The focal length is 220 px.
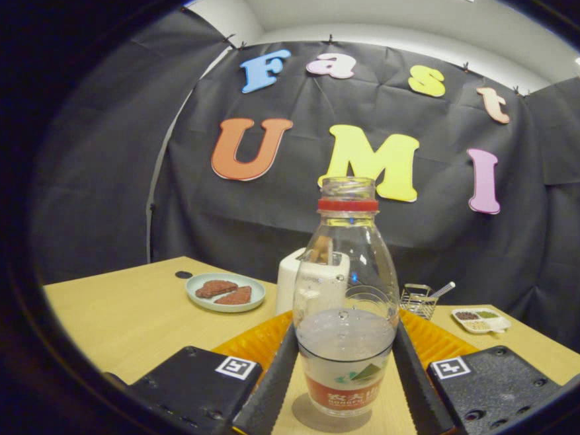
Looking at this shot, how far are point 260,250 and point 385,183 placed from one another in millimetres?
498

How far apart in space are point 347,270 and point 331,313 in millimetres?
25

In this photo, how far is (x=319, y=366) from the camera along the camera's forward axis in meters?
0.092

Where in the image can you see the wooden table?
[114,313]

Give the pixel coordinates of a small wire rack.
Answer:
(416, 301)

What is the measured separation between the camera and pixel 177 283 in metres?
0.516

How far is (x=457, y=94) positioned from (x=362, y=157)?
665 mm

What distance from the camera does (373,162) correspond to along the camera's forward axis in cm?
68.5

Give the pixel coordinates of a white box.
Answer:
(290, 279)

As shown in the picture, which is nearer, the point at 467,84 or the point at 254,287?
the point at 254,287

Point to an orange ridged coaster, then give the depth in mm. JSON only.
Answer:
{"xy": [253, 342], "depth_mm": 96}

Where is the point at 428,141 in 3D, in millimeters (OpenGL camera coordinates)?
(498, 346, -646)

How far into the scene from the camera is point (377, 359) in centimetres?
8.5

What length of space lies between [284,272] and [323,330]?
0.885ft

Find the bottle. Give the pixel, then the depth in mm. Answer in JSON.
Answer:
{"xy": [346, 299], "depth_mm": 89}

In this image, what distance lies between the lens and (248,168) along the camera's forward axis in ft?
2.620

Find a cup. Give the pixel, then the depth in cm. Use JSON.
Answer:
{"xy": [372, 303], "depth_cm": 8.8}

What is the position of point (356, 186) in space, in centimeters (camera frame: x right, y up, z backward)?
(3.0, 1.7, -9.6)

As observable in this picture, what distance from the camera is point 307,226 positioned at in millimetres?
708

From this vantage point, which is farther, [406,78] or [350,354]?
[406,78]

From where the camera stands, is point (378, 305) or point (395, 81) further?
point (395, 81)

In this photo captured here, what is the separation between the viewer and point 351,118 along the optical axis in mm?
733

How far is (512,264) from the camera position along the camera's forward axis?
1.605 feet
